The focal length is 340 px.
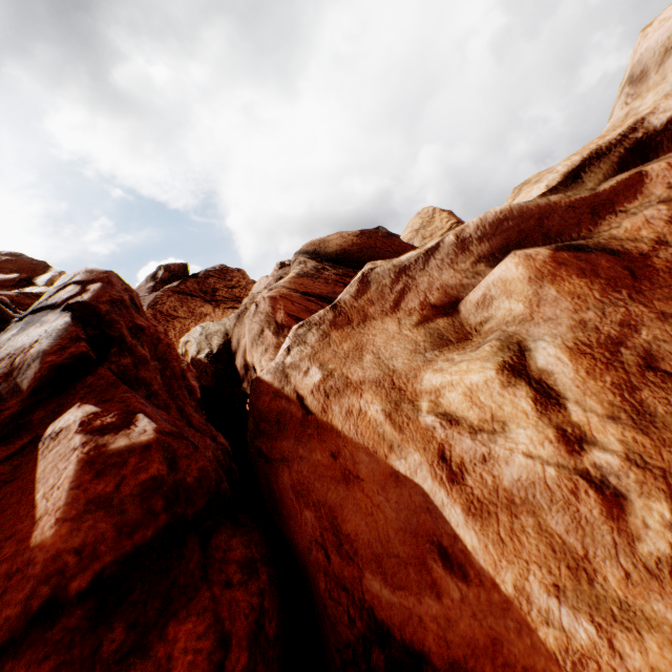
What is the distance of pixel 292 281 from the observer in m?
12.0

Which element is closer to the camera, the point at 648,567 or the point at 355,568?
the point at 648,567

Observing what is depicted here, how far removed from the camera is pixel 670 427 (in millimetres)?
3322

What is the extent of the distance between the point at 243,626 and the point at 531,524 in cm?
307

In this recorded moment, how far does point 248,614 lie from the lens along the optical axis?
341cm

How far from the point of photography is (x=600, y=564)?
10.3 ft

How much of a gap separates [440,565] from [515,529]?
92 centimetres

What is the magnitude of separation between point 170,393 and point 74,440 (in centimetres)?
366

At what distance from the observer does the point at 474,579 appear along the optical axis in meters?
3.53

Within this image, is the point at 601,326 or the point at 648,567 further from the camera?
the point at 601,326

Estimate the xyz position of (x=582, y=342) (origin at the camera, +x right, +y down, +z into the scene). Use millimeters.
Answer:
(2977, 83, 4062)

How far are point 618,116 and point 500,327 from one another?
197 inches

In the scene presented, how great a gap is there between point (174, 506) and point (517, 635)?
3591mm

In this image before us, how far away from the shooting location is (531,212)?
17.0 feet

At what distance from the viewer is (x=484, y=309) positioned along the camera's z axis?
518 cm

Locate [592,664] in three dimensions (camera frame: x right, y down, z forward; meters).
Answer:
(2.19, 2.80, 2.87)

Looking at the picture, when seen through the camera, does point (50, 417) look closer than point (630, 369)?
No

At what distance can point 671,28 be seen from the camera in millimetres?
5121

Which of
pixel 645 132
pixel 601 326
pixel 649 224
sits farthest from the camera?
pixel 645 132

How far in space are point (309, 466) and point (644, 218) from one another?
567cm

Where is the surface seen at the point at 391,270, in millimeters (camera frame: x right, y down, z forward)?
(1064, -1267, 6488)

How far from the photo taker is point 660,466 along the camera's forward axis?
320cm

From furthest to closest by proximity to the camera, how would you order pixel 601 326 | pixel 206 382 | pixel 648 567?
pixel 206 382, pixel 601 326, pixel 648 567
